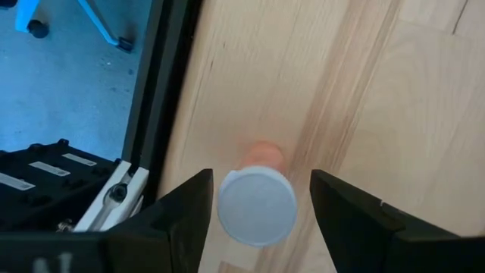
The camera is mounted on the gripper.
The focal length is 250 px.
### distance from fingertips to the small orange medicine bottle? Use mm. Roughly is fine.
32

